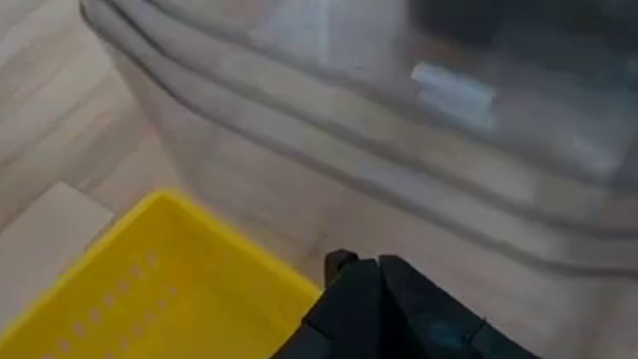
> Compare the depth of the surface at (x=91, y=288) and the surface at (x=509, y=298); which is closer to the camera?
Looks like the surface at (x=91, y=288).
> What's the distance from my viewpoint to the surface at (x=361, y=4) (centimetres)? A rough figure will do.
Roughly 37 cm from the viewpoint.
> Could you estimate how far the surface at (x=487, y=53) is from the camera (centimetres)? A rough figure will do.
I'd estimate 34 cm.
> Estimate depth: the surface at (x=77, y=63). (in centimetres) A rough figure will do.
The depth is 34 cm.
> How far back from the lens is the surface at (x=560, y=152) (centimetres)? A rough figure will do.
Approximately 30 cm.
